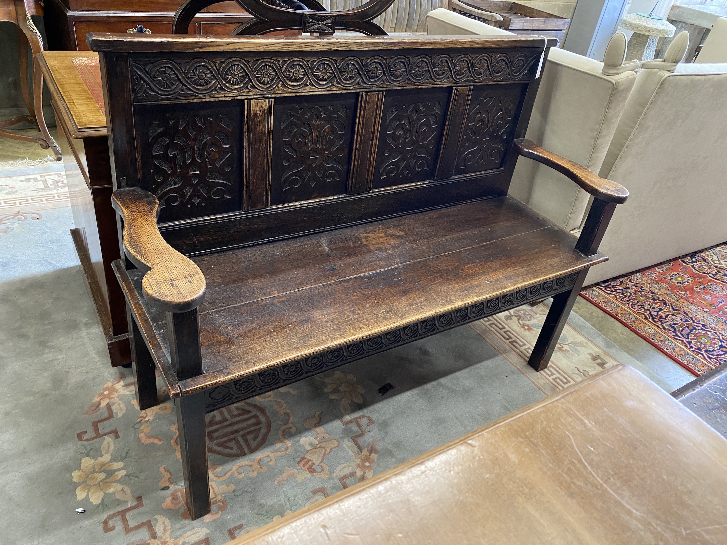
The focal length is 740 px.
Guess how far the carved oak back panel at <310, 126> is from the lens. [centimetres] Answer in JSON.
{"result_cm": 204.9}
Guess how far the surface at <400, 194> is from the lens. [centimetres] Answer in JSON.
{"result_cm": 235.4}
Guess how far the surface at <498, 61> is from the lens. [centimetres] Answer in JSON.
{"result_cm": 228.0}
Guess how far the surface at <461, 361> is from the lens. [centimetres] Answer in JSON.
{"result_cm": 256.0}
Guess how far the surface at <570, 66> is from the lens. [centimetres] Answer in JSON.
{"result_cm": 249.0}
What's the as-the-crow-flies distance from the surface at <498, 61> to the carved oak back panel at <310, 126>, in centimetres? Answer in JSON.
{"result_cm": 65.2}
